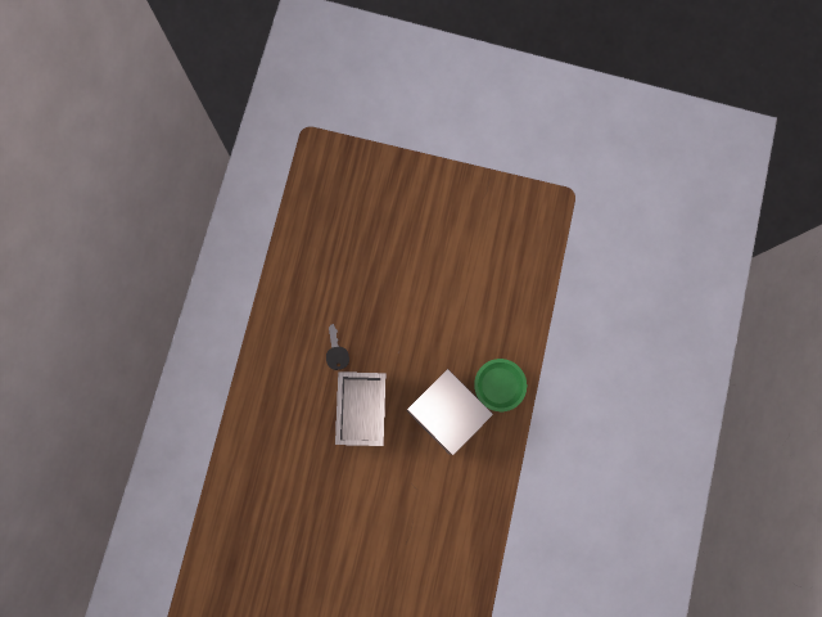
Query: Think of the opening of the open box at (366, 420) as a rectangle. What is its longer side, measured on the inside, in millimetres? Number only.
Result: 63
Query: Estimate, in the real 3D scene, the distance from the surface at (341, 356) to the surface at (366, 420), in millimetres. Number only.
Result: 73
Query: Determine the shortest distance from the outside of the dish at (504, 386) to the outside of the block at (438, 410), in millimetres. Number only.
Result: 5
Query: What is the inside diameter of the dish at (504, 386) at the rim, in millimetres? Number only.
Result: 48
